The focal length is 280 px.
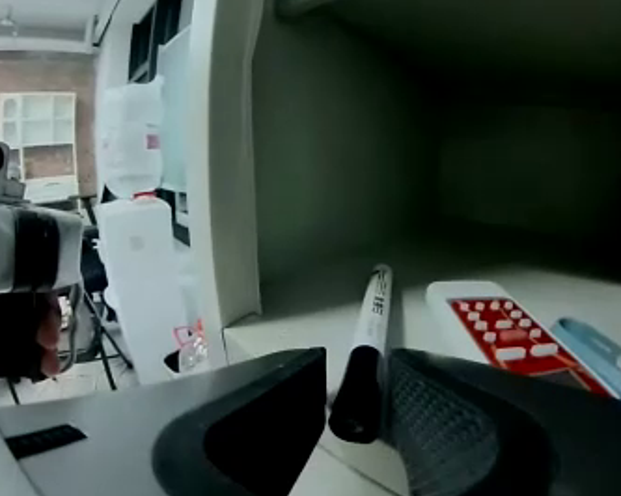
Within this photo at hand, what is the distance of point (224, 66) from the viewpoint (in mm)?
128

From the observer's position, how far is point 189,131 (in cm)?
14.6

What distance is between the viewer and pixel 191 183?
0.513ft

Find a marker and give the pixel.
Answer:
(368, 340)

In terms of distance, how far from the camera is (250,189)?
163 mm

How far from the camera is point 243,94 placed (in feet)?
0.460

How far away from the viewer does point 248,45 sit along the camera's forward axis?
0.131 meters

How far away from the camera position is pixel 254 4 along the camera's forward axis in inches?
4.84
